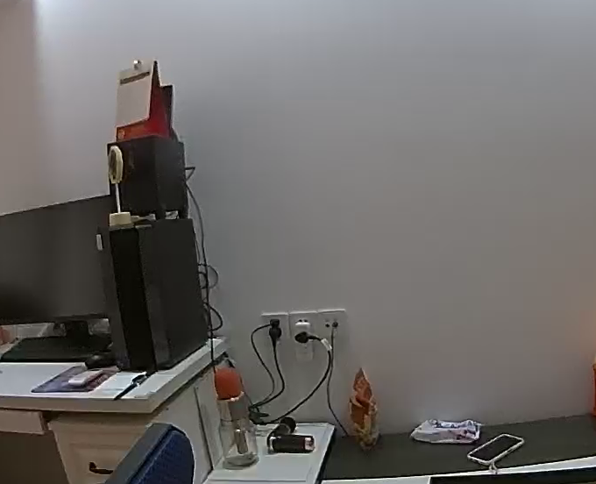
> Say the depth of the monitor. Measure in centimeters.
157 cm
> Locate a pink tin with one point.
I don't see a pink tin.
